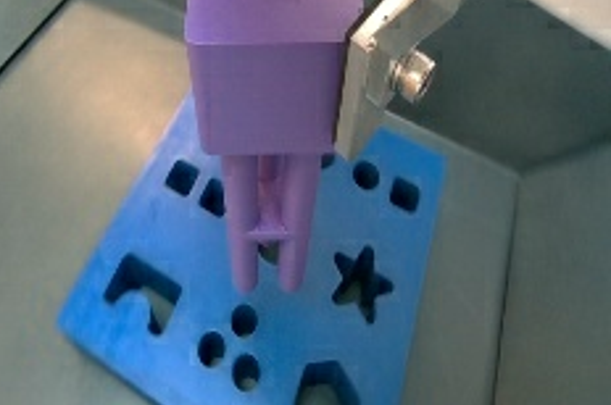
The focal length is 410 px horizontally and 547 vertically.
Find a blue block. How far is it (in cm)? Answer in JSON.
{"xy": [264, 382], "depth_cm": 26.8}
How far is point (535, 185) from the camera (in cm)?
37.8
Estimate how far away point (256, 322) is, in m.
0.289
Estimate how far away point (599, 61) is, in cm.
31.4
